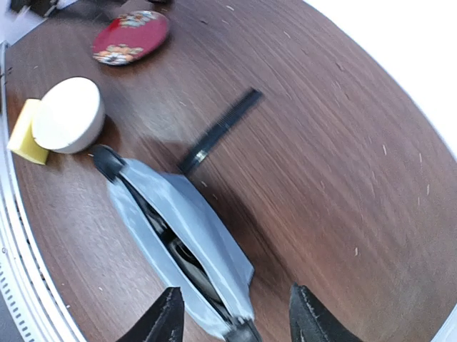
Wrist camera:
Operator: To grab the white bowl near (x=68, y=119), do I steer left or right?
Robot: Left
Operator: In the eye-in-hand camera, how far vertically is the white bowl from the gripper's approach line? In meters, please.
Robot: Up: 0.039 m
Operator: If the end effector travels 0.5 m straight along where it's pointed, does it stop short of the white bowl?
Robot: No
